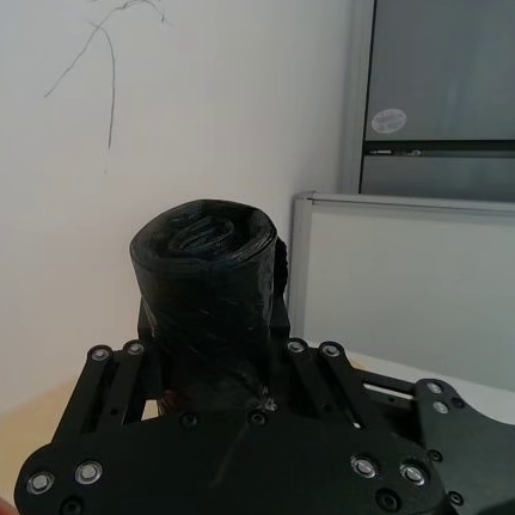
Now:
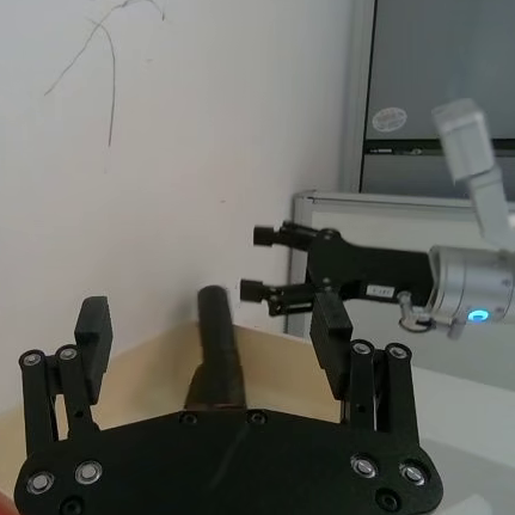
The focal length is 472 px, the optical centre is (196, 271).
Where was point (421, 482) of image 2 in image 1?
on the gripper
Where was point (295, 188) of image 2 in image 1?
[295, 189]
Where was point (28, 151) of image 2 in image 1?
[27, 153]
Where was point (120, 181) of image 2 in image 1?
[119, 182]
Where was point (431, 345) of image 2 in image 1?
[431, 347]
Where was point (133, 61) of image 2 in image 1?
[132, 63]
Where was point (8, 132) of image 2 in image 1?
[8, 134]
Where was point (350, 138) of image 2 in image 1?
[349, 139]
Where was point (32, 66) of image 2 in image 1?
[32, 68]
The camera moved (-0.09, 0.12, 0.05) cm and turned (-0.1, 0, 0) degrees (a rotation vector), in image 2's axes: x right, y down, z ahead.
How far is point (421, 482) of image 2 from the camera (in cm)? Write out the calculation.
Same point in image 1: it moves with the camera, so can't triangulate
Estimated depth ≈ 11.5 cm
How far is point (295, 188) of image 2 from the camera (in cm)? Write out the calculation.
Same point in image 1: (295, 189)
Lens distortion: small
Corrected for the turn = (295, 189) rotated by (0.1, 0, 0) degrees = (295, 188)
Disparity in x = 295 - 295 = 0 px, too small to triangulate
Estimated depth ≈ 95.5 cm
